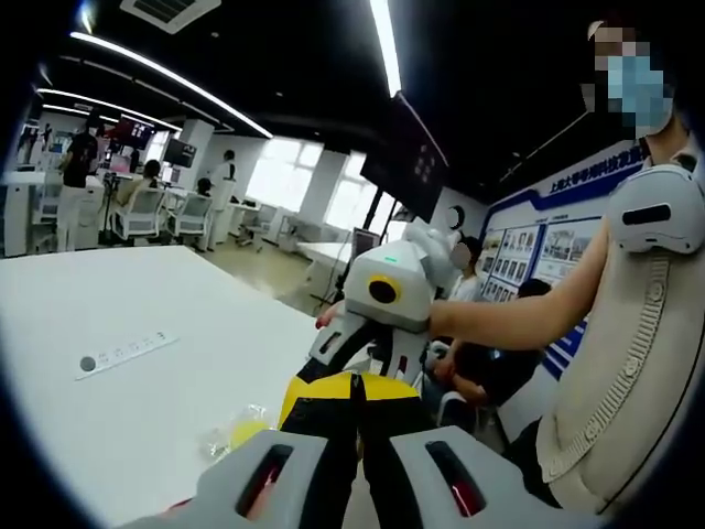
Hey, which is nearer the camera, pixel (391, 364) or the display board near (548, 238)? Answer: That would be pixel (391, 364).
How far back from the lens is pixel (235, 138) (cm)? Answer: 510.6 cm from the camera.
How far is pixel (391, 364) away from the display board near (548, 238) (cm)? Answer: The distance is about 249.8 cm.
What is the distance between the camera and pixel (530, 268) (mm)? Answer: 1988 mm.
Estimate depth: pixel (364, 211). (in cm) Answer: Depth: 484.3 cm.
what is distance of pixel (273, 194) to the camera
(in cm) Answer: About 506.7 cm.
